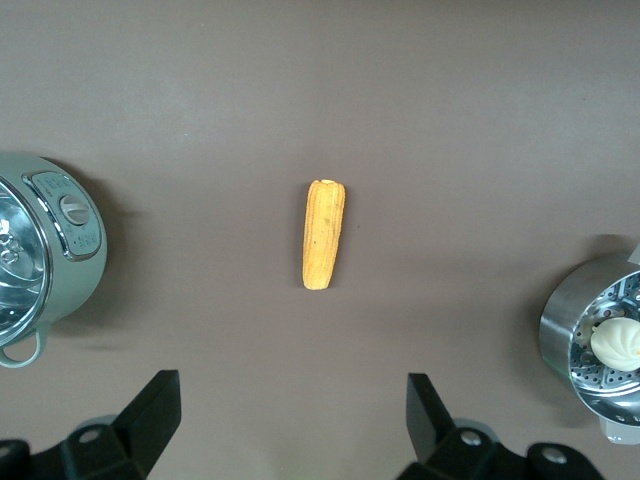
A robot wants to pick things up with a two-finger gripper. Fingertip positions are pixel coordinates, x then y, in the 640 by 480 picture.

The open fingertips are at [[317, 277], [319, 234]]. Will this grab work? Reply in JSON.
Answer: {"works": false, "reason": "too_narrow"}

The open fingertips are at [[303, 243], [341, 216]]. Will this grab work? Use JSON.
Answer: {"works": false, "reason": "too_narrow"}

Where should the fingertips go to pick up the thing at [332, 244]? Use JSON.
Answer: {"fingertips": [[297, 231], [345, 237]]}

